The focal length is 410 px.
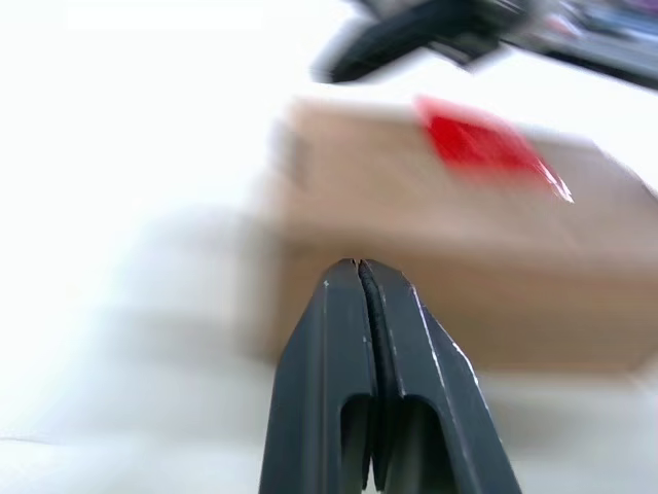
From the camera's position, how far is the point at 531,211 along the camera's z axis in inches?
5.16

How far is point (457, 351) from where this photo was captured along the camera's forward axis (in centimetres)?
6.5

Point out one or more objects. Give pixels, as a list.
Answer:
- box (432, 257)

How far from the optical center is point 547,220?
127 millimetres

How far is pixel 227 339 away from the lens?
0.13m

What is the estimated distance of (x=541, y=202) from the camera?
0.452 ft

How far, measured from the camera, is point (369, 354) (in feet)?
0.21

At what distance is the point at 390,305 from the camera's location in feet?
0.23
